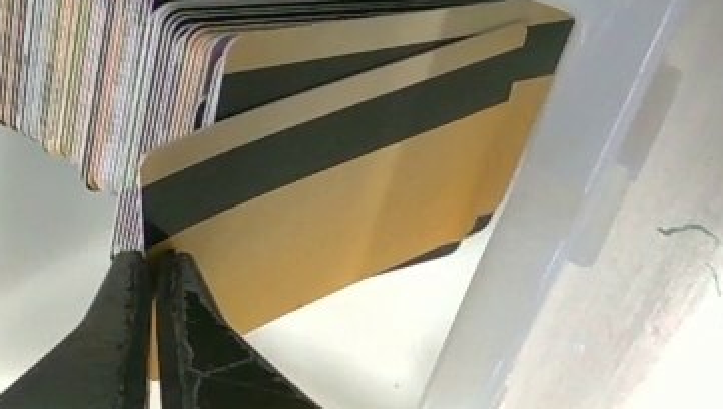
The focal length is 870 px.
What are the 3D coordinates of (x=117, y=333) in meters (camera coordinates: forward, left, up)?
(0.101, 0.029, -0.016)

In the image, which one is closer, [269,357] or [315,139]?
[315,139]

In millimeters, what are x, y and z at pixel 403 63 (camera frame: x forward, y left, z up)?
(152, -6, 24)

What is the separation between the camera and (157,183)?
13.2cm

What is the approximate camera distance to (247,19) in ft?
0.441

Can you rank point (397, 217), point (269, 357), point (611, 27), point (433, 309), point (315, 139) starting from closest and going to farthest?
point (611, 27)
point (315, 139)
point (397, 217)
point (433, 309)
point (269, 357)

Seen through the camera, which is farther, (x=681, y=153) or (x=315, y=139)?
(x=681, y=153)

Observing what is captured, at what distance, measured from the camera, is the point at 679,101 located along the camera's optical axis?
0.625ft

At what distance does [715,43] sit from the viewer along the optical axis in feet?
0.603

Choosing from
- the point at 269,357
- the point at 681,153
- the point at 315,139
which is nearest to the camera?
the point at 315,139

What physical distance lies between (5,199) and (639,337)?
5.72 inches

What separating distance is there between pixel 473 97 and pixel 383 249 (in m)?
0.034

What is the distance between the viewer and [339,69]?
14.4 centimetres

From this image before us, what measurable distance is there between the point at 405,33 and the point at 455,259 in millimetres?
86

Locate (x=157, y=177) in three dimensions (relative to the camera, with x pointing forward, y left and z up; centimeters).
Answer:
(13.2, 3.2, 0.4)

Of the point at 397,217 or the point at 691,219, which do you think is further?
the point at 691,219

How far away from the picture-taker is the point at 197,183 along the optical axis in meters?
0.137

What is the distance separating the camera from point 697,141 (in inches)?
7.56

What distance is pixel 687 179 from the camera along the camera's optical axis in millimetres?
196

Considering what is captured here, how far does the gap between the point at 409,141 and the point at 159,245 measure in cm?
5.2

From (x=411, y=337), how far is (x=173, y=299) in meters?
0.129

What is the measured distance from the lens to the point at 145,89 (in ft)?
0.443

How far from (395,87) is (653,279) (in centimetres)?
8.6
